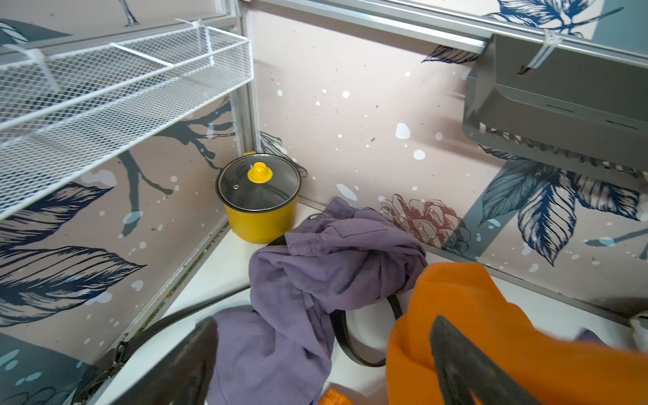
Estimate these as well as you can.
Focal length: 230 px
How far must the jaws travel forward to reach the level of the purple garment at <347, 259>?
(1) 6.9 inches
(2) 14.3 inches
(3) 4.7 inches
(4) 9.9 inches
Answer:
(4) 9.9 inches
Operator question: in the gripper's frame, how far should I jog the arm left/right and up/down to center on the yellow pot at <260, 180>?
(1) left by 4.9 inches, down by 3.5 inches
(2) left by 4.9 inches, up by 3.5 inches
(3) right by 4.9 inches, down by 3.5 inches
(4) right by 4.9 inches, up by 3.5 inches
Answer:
(1) left by 4.9 inches, down by 3.5 inches
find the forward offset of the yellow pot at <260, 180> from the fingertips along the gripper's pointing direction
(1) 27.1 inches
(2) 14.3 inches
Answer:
(2) 14.3 inches
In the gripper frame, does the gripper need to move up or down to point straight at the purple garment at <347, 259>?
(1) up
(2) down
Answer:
(2) down
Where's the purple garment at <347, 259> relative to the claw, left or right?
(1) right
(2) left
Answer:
(1) right
